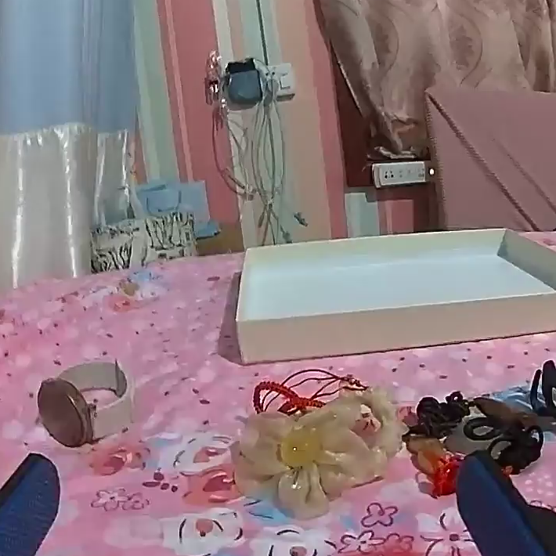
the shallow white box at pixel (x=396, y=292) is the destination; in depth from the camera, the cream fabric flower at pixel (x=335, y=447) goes farther
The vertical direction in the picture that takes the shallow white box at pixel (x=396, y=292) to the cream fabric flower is down.
